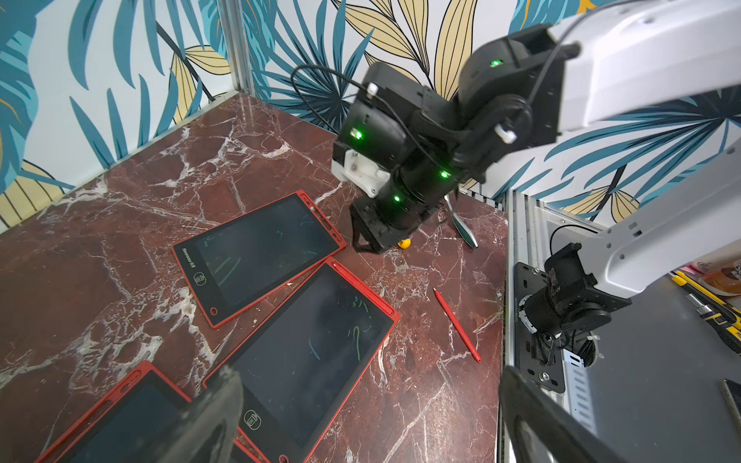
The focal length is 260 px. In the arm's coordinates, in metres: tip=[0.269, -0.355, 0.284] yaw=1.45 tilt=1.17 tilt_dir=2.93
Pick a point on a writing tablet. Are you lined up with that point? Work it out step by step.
Writing tablet: at (302, 360)
Spot straight below the gripper: (322, 431)
Offset right in the picture: about -0.033 m
Offset up in the picture: about 0.070 m
Picture right, in the arm's axes = (cos(yaw), sin(yaw)) = (cos(1.45), sin(1.45)) = (0.121, 0.993)
Picture up, in the arm's axes = (-sin(yaw), cos(yaw)) = (-0.993, 0.121)
Move = offset right * picture right + offset up * picture up = -0.033 * (0.121, 0.993) + 0.070 * (-0.993, 0.121) = (-0.074, -0.024) m
Target = tip + move = (0.269, -0.355) + (-0.074, -0.024) = (0.195, -0.379) m
Length of the move = sqrt((-0.074)^2 + (-0.024)^2) = 0.078 m
Lined up (within 0.02 m)? 0.078 >= 0.02, so no
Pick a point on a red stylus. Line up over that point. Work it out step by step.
Red stylus: at (446, 307)
Spot straight below the gripper: (322, 431)
Offset right in the picture: about 0.183 m
Offset up in the picture: about 0.154 m
Picture right, in the arm's axes = (cos(yaw), sin(yaw)) = (cos(1.45), sin(1.45)) = (0.121, 0.993)
Picture up, in the arm's axes = (-sin(yaw), cos(yaw)) = (-0.993, 0.121)
Move = offset right * picture right + offset up * picture up = 0.183 * (0.121, 0.993) + 0.154 * (-0.993, 0.121) = (-0.131, 0.200) m
Target = tip + move = (0.269, -0.355) + (-0.131, 0.200) = (0.138, -0.155) m
Length of the move = sqrt((-0.131)^2 + 0.200^2) = 0.239 m
Lined up to begin with (within 0.02 m)? 0.239 >= 0.02, so no
